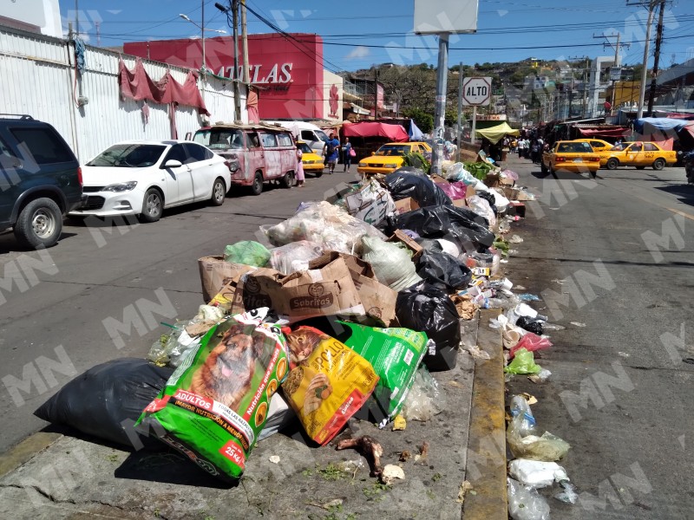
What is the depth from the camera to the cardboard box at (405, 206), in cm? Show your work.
Opposite edges: (395, 208), (417, 202)
Real span across the view ≈ 31.8 cm
Apparent span = sqrt((417 - 395)^2 + (208 - 202)^2) = 23 px
Focal length ≈ 570 px
Distance = focal length * real span / apparent span = 570 * 31.8 / 23 = 788.1 cm
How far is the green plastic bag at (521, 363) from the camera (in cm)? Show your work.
Opposite edges: (504, 368), (541, 368)
Real span across the view ≈ 29.5 cm
Apparent span = 541 - 504 = 37 px
Distance = focal length * real span / apparent span = 570 * 29.5 / 37 = 454.5 cm
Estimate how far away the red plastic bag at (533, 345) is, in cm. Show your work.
Opposite edges: (508, 354), (551, 342)
Real span across the view ≈ 39.3 cm
Apparent span = sqrt((551 - 508)^2 + (354 - 342)^2) = 45 px
Distance = focal length * real span / apparent span = 570 * 39.3 / 45 = 497.8 cm
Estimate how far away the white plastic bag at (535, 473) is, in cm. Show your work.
Opposite edges: (508, 471), (568, 477)
Real span across the view ≈ 33.7 cm
Apparent span = sqrt((568 - 508)^2 + (477 - 471)^2) = 60 px
Distance = focal length * real span / apparent span = 570 * 33.7 / 60 = 320.1 cm
